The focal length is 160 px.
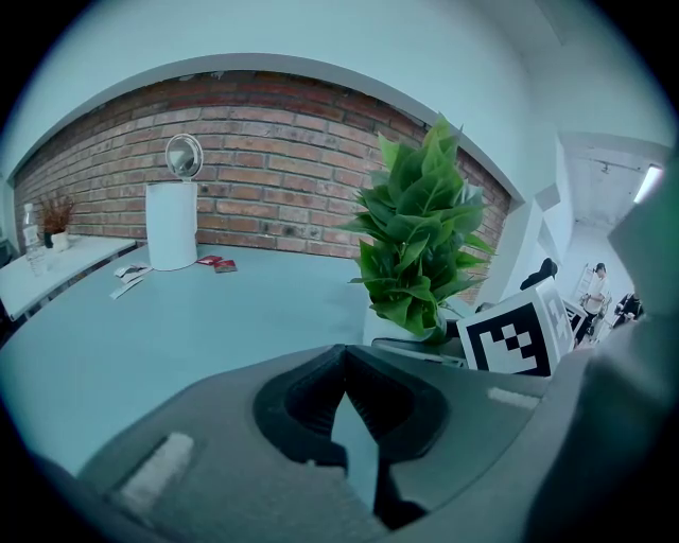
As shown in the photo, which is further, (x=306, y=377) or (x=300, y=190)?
(x=300, y=190)

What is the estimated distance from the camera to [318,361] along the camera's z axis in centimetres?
8.2

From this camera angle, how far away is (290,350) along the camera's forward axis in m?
0.209

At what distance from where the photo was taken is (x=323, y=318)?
0.955ft

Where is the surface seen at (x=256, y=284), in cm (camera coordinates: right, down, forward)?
(-19.7, 3.7, 34.3)

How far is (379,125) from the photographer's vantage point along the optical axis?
0.493 meters

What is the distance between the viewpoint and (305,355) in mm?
88

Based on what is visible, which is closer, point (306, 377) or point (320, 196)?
point (306, 377)

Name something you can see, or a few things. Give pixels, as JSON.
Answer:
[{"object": "plant", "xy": [419, 239]}]

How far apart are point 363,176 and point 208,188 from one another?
575mm

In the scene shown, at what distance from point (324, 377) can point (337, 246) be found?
589mm

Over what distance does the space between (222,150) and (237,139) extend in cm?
6.3

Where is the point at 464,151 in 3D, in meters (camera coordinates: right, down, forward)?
(0.646, -0.622, 0.603)

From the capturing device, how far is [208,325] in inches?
8.00

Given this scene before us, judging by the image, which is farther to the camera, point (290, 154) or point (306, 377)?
point (290, 154)

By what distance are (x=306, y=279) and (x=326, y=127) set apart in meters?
0.536

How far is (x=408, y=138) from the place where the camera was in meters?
0.536

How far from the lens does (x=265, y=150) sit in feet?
1.453
